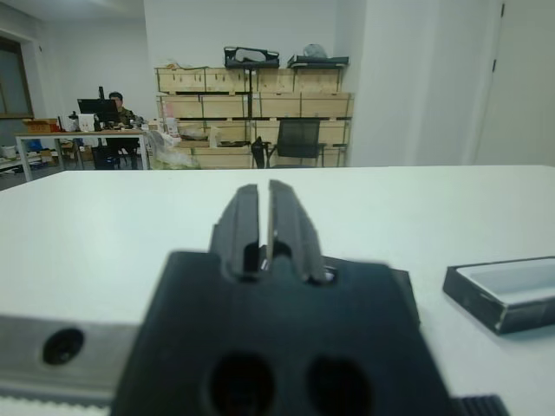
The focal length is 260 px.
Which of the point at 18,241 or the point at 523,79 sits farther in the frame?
the point at 523,79

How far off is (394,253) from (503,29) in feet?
10.63

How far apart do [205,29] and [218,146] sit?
1.59m

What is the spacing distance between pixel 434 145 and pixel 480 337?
3126mm

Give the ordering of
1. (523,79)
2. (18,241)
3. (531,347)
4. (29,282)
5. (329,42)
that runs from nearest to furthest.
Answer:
(531,347), (29,282), (18,241), (523,79), (329,42)

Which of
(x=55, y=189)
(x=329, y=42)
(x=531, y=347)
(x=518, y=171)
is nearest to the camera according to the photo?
(x=531, y=347)

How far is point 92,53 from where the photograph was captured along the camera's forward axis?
11.996 ft

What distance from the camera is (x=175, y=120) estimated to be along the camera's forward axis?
9.492 feet

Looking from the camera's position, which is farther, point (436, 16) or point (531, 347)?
point (436, 16)

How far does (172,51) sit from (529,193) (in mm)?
3841

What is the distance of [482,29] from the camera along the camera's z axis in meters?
2.31

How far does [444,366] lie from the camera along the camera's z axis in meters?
0.14

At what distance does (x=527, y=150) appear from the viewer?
6.624 feet

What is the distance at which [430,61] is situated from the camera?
247.6 cm

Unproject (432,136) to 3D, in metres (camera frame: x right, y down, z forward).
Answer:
(1.758, -0.770, 2.675)

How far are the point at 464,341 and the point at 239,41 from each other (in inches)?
149.62

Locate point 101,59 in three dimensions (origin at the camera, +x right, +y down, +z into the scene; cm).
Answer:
(-236.9, -218.9, 367.5)

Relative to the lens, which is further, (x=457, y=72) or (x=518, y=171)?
(x=457, y=72)

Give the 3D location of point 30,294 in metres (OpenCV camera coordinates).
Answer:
(-0.189, 0.069, 0.203)

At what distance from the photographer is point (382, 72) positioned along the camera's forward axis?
257.5cm

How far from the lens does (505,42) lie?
2.18 meters

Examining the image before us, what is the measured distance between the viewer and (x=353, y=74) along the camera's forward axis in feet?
9.01

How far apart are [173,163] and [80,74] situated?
2.44 metres
